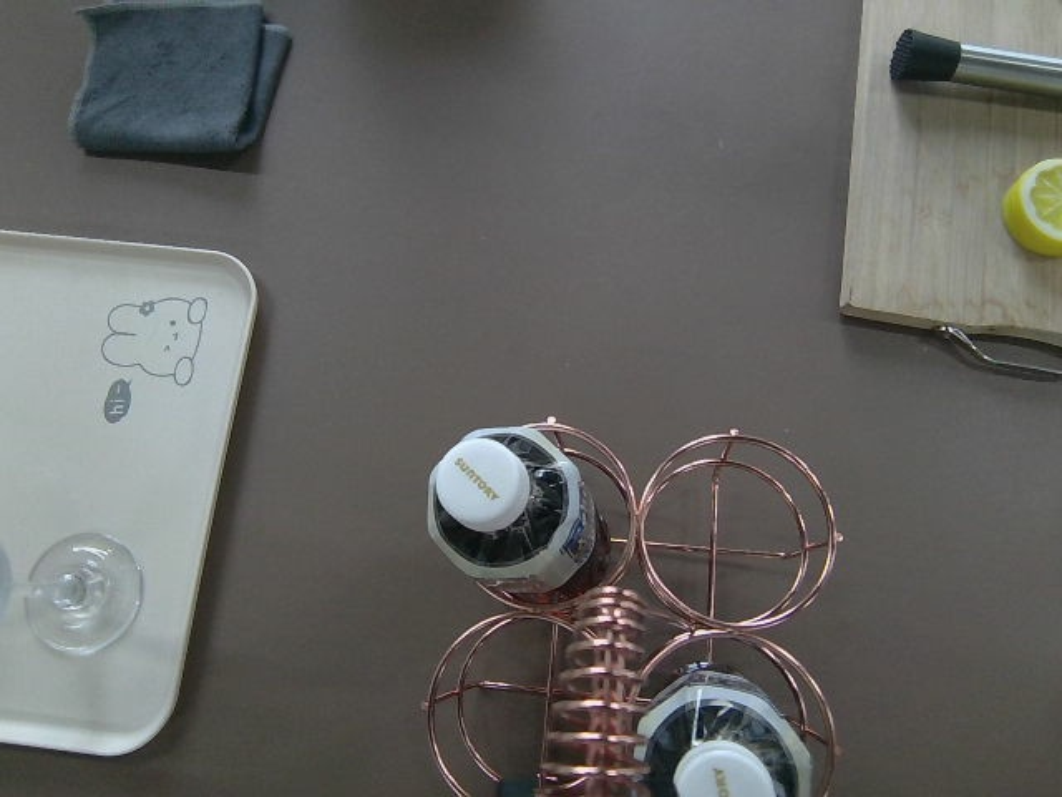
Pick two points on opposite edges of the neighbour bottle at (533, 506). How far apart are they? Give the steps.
Physical span ≈ 5.8 cm
Edges: (467, 573), (574, 466)
Apparent span = √((574 - 467)² + (573 - 466)²) = 151 px
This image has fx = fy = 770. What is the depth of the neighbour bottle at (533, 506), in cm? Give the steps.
Depth = focal length · physical span / apparent span = 770 · 5.8 / 151 = 29.6 cm
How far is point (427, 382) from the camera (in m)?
0.490
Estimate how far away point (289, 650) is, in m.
0.452
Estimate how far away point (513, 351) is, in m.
0.495
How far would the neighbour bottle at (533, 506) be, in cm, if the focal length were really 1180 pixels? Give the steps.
Depth = focal length · physical span / apparent span = 1180 · 5.8 / 151 = 45.3 cm
